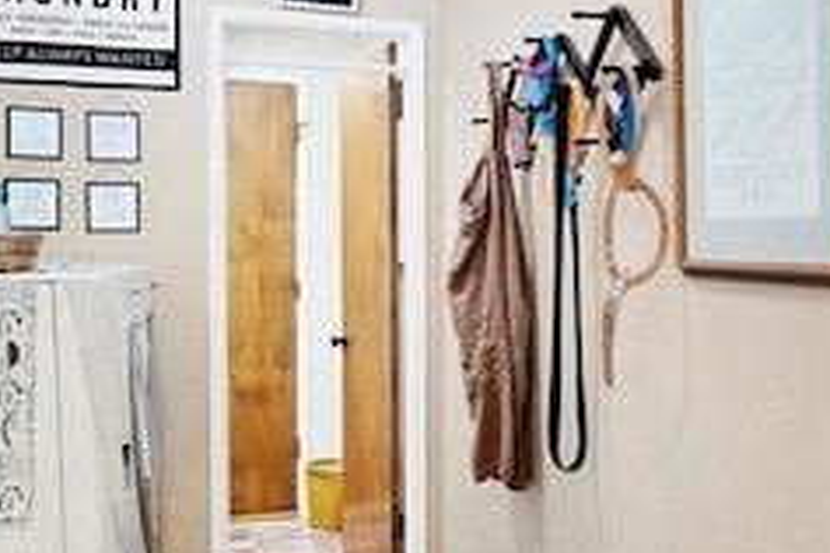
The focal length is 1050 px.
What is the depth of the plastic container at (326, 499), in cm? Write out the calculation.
Opposite edges: (324, 457), (324, 531)
True size ≈ 36.4 cm
Apparent size = 531 − 457 = 74 px
Depth = focal length × true size / apparent size = 1050 × 36.4 / 74 = 516.5 cm
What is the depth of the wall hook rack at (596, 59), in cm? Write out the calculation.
Opposite edges: (565, 51), (656, 51)
True size ≈ 18.4 cm
Apparent size = 656 − 565 = 91 px
Depth = focal length × true size / apparent size = 1050 × 18.4 / 91 = 212.3 cm
